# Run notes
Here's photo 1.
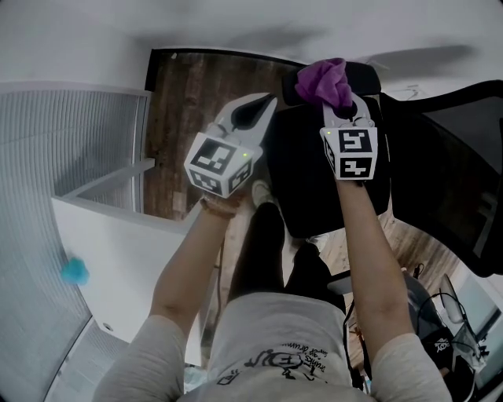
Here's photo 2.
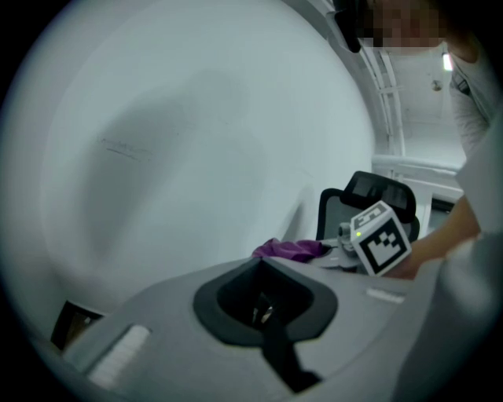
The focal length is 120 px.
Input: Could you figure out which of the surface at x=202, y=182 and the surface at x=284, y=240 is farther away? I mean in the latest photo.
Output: the surface at x=284, y=240
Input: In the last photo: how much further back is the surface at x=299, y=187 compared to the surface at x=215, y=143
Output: 11.1 inches
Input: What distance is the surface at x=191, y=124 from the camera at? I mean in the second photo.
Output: 13.6 inches
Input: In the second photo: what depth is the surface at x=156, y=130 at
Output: 11.2 inches
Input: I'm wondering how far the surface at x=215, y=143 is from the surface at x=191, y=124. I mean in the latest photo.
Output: 4.4 inches
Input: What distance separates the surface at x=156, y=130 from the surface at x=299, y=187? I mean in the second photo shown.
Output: 28.9 inches
